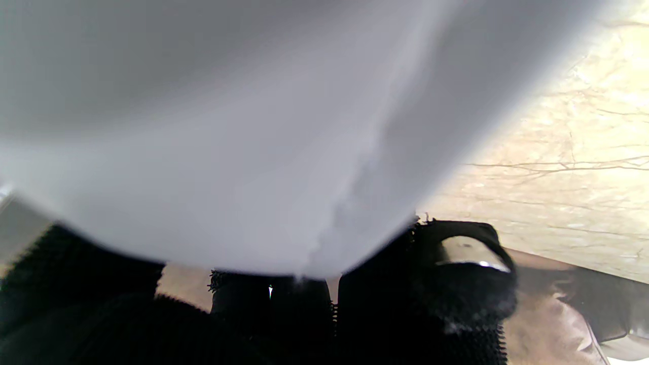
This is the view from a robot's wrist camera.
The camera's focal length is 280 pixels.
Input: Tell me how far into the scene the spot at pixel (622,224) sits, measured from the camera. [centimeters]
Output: 27.5 centimeters.
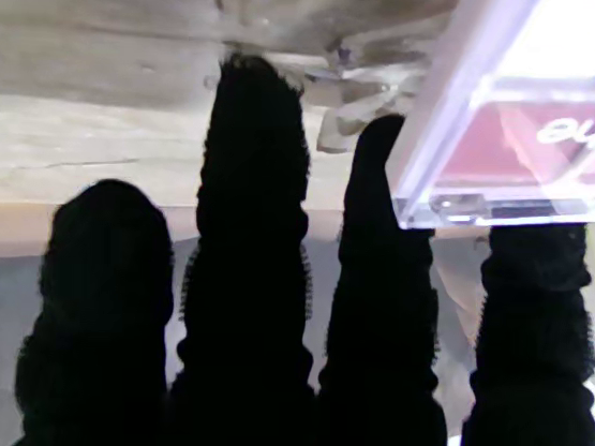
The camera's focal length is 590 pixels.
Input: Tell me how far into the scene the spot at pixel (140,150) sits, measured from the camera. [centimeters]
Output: 21.1 centimeters.
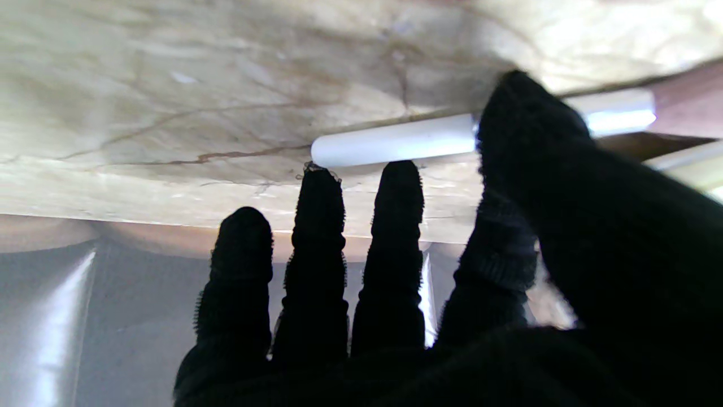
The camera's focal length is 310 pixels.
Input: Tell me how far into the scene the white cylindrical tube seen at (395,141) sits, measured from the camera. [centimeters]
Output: 10.3 centimeters.
